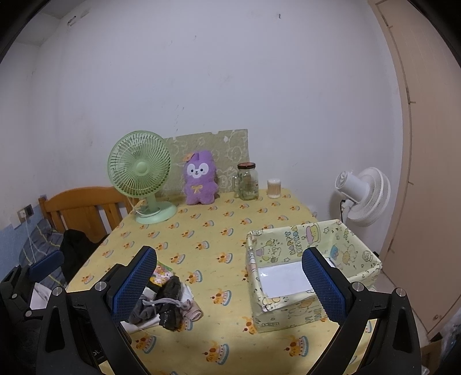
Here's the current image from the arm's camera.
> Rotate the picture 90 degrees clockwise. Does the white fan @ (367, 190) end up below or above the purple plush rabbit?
below
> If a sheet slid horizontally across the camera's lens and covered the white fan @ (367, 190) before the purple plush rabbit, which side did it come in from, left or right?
right
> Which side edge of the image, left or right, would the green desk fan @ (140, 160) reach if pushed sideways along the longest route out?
right
